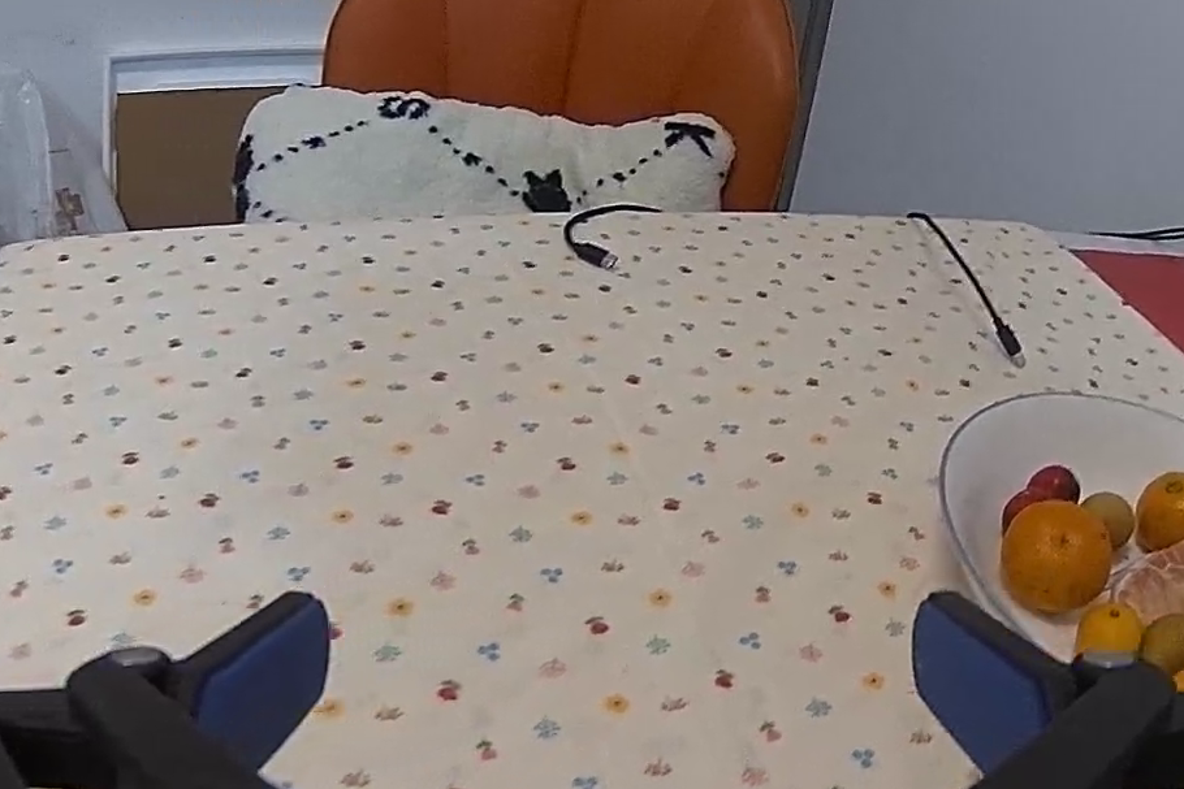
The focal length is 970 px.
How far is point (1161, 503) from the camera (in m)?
0.364
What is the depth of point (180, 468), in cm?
35.5
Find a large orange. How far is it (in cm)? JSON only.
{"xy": [1051, 553], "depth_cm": 32.6}
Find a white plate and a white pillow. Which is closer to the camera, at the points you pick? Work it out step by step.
White plate: at (1109, 441), depth: about 41.0 cm
White pillow: at (322, 154), depth: about 85.6 cm
Compare the depths: 41.0 < 85.6
Closer: white plate
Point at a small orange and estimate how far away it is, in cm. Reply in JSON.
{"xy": [1174, 506], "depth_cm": 35.9}
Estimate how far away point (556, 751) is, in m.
0.275
